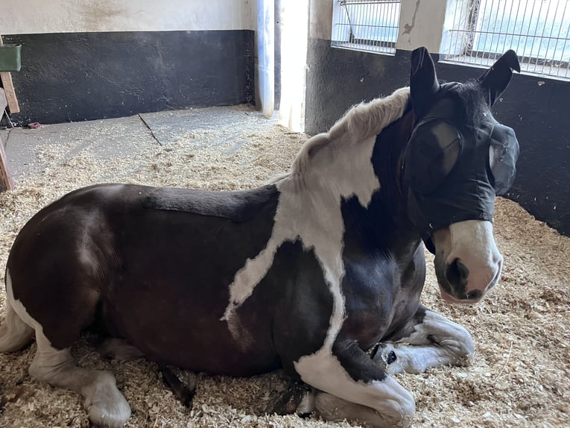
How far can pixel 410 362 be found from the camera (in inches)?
64.2

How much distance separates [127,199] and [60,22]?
18.9 ft

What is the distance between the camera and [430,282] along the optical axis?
2.33 metres

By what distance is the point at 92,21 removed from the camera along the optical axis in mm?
6159

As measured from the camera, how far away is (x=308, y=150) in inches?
57.8

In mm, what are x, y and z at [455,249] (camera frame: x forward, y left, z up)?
(1127, -451, -94)

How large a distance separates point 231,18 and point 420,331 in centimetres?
656

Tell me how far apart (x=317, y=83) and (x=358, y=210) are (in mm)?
4093

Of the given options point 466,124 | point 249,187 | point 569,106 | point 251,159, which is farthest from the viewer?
point 251,159

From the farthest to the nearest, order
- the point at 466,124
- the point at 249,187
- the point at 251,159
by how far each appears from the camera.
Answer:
the point at 251,159
the point at 249,187
the point at 466,124

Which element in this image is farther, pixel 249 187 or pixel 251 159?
pixel 251 159

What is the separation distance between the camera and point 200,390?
5.07 ft

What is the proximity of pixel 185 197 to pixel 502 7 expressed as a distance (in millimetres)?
2804

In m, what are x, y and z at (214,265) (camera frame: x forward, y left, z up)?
(1.43, 0.24, -0.17)

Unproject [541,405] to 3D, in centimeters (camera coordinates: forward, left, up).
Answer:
(145, -87, -65)

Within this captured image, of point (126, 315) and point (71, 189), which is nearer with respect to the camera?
point (126, 315)

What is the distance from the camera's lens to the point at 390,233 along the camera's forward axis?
1409mm

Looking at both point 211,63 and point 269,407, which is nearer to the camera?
point 269,407

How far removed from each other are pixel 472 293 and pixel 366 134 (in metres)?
0.56

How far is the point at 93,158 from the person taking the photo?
4.47 m

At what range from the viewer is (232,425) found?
1338 mm

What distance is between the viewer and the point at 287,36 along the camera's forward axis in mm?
5605

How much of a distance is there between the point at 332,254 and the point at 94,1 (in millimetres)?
6378
